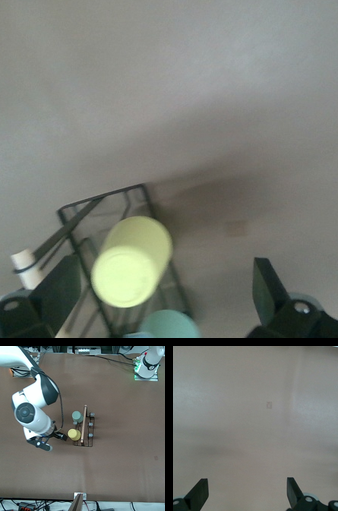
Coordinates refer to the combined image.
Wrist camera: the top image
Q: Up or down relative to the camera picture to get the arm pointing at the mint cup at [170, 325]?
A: down
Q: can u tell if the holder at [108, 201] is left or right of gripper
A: left
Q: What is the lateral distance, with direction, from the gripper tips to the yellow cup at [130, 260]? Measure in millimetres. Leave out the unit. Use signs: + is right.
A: -34
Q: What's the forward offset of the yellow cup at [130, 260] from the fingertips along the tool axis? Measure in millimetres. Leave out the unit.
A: 67
